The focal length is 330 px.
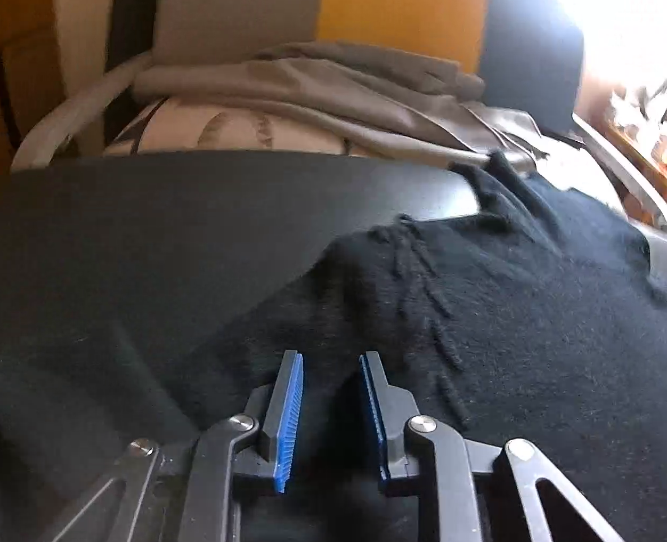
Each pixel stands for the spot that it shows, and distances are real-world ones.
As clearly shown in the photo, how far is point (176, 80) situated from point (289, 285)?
1.772 feet

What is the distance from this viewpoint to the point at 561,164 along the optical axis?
1.789 feet

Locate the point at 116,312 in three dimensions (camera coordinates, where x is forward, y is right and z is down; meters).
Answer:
(0.135, -0.107, 0.020)

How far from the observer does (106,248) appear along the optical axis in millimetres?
158

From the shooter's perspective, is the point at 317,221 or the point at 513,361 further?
the point at 317,221

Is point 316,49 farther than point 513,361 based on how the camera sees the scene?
Yes

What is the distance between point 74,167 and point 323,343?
27.1 cm

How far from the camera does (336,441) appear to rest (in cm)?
11.0

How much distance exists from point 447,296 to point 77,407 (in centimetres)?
18.2

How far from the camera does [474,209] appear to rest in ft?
0.702

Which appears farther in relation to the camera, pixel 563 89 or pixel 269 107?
pixel 563 89

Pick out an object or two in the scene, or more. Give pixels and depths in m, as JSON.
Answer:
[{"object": "dark table", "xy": [96, 233], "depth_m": 0.164}, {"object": "black sweater", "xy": [521, 307], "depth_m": 0.157}]

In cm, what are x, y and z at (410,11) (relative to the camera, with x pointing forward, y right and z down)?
(53.4, 17.0, -56.1)

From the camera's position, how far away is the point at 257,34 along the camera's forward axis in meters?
0.544

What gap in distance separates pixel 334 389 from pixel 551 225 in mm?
203

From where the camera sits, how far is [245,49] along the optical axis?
22.07 inches

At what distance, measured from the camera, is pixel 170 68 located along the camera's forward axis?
0.492 m

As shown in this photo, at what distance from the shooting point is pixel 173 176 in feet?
0.678
